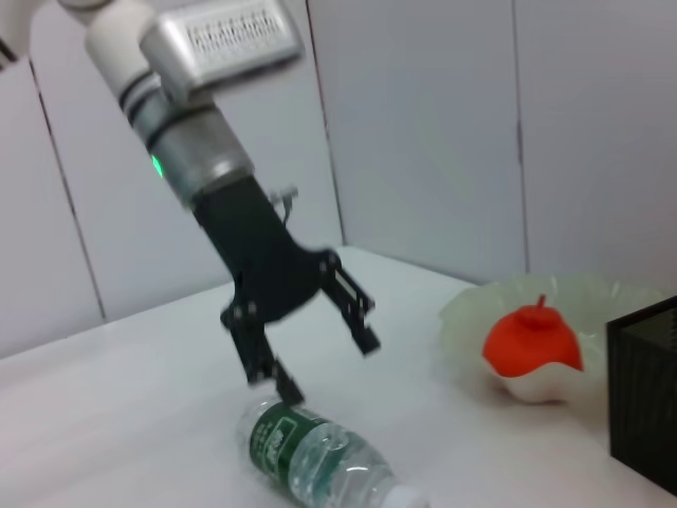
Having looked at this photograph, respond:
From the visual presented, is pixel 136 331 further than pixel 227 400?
Yes

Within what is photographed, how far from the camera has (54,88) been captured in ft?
2.768

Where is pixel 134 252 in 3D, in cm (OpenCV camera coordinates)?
(-31.0, -0.4, 94.5)

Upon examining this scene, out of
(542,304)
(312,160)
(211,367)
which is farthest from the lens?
(312,160)

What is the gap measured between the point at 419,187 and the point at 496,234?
5.83 inches

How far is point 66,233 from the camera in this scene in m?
0.891

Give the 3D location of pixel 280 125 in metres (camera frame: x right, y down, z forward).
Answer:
(-0.102, -0.205, 1.012)

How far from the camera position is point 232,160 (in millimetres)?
427

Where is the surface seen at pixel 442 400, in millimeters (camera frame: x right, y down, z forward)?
(90, 135, 595)

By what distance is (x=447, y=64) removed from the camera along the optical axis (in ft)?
2.540

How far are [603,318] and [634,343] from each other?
226 mm

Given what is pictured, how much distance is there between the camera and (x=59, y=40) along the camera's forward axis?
833mm

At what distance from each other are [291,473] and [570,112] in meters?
0.445

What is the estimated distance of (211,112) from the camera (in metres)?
0.434

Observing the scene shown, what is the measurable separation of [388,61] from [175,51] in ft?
1.767

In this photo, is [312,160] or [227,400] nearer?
[227,400]

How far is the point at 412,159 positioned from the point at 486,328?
0.313 metres

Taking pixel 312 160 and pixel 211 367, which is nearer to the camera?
pixel 211 367

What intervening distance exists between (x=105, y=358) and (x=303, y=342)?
10.08 inches

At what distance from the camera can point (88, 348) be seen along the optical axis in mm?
849

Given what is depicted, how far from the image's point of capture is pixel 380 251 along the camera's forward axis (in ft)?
3.385

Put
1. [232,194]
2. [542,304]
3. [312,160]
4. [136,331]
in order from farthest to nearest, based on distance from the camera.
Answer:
1. [312,160]
2. [136,331]
3. [542,304]
4. [232,194]

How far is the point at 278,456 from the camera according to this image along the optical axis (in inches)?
18.31
